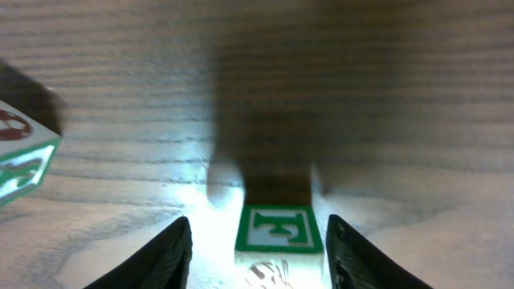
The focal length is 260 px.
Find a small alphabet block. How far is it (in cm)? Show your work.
Location: (279, 246)
Opposite edges: (235, 247), (323, 247)
Span in pixels = 323 − 235 = 88 px
Actual span ≈ 2.9 cm
Depth = focal length × actual span / span in pixels = 260 × 2.9 / 88 = 8.6 cm
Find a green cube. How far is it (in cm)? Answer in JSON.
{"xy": [29, 141], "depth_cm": 9.6}
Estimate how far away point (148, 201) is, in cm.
11.6
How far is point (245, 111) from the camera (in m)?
0.10
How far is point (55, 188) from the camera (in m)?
0.12
